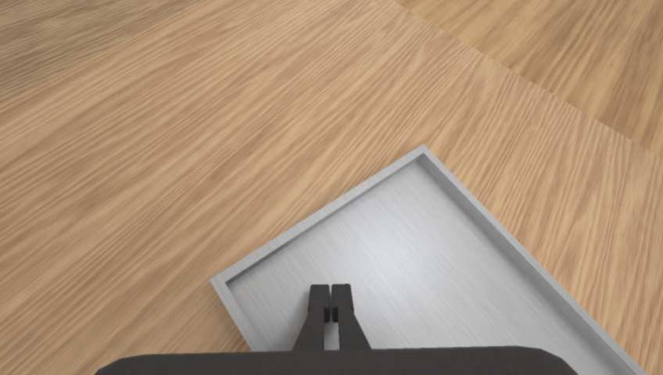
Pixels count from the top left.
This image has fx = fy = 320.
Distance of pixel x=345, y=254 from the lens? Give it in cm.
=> 17.1
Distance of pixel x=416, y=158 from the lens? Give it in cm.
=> 20.4
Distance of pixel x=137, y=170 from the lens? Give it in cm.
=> 17.7
